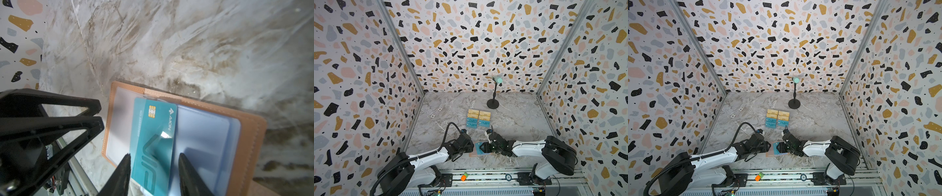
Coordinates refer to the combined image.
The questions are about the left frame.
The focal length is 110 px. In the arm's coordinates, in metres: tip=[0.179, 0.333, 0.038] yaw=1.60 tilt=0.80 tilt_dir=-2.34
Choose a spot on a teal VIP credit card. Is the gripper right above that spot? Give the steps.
Teal VIP credit card: at (153, 132)
Where the gripper would land: (161, 154)
Error right in the image ≈ -0.009 m
Error up in the image ≈ 0.018 m
Image right, in the arm's axes = (cos(yaw), sin(yaw)) = (cos(1.60), sin(1.60)) = (-0.029, 1.000)
Image up, in the arm's axes = (-sin(yaw), cos(yaw)) = (-1.000, -0.029)
Move = error right × image right + error up × image up = -0.009 × (-0.029, 1.000) + 0.018 × (-1.000, -0.029) = (-0.018, -0.010) m
Goal = tip + move = (0.179, 0.333) + (-0.018, -0.010) = (0.161, 0.323) m
Distance to move = √((-0.018)² + (-0.010)²) = 0.021 m
Lined up (within 0.02 m)? 0.021 ≥ 0.02, so no
